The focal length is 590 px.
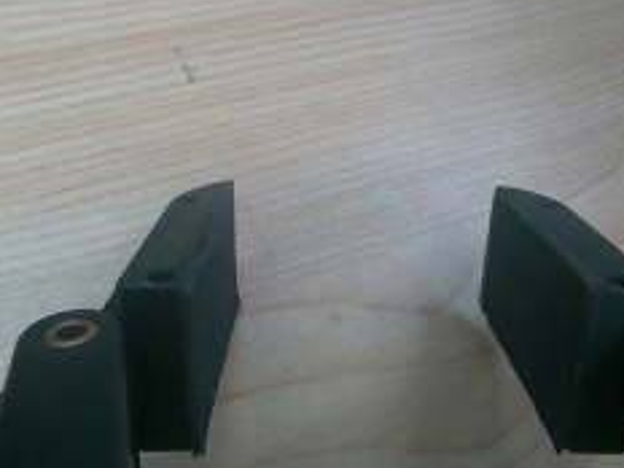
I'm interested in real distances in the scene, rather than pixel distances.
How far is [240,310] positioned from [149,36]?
2.88 inches

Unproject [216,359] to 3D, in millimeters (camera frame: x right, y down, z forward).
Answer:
(-13, 18, 83)

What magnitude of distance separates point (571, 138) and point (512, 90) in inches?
0.72

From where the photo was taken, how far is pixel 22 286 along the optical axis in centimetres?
10.6

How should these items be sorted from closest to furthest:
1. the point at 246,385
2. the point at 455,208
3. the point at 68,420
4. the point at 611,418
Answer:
the point at 68,420
the point at 611,418
the point at 246,385
the point at 455,208

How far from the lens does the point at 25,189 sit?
0.377 feet

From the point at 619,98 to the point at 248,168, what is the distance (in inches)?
3.71

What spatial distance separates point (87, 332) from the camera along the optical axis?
6.7 cm

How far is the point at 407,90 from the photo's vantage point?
0.138 meters

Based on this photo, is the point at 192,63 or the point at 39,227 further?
the point at 192,63

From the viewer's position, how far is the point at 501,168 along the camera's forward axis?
0.129 metres

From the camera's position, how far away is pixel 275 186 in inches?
4.76

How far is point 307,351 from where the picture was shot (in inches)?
4.14

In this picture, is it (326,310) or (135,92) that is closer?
(326,310)

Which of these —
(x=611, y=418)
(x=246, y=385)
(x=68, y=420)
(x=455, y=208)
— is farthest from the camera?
(x=455, y=208)

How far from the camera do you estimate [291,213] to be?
0.388ft

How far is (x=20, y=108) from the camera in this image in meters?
0.124

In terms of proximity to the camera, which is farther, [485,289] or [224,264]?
[485,289]

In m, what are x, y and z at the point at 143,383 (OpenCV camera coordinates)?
(-0.021, 0.018, 0.072)

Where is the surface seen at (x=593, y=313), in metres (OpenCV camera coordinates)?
(0.034, 0.010, 0.071)

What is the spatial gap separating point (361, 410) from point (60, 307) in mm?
56

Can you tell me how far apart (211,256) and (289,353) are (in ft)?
0.103

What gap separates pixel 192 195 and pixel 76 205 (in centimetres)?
3.5
